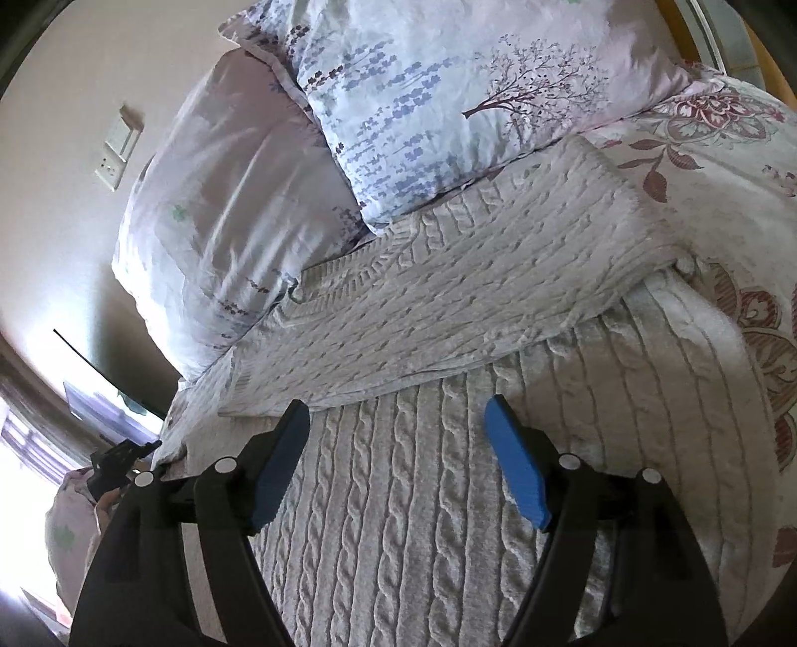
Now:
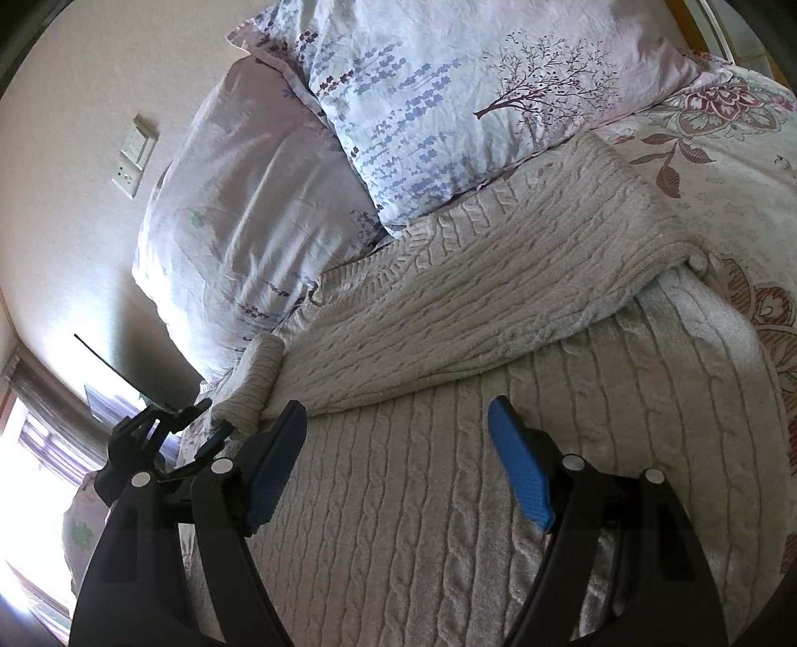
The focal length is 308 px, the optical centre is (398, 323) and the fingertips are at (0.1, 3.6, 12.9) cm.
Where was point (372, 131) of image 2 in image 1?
[358, 127]
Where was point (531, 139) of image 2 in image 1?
[518, 140]
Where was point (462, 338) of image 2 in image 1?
[447, 336]
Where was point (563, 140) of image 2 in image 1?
[550, 143]
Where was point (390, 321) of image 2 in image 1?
[372, 319]
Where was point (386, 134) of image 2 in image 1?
[373, 131]
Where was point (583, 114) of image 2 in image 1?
[571, 117]
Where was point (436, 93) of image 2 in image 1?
[425, 92]
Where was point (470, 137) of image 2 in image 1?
[457, 137]
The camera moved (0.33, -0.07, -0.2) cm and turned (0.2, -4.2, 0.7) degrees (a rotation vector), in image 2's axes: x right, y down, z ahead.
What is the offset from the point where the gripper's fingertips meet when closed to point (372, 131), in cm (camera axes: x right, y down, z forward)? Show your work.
In image 1: (358, 127)
Lens distortion: too large to triangulate
Depth by eye: about 26.1 cm
Right of the camera: about -2.6 cm
Down from the camera: about -19.0 cm
From the fingertips = (right, down, depth) - fingertips = (-2.6, -19.0, 26.1) - (0.1, 3.6, 12.9) = (-2.7, -22.6, 13.2) cm
Is that point where the fingertips would close? no
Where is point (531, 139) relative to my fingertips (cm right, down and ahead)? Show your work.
In image 1: (518, 140)
Lens distortion: too large to triangulate
Depth by eye: about 21.6 cm
Right of the camera: about 11.7 cm
Down from the camera: about -16.2 cm
From the fingertips = (right, down, depth) - fingertips = (11.7, -16.2, 21.6) - (0.1, 3.6, 12.9) = (11.6, -19.8, 8.7) cm
Is that point where the fingertips would close? no
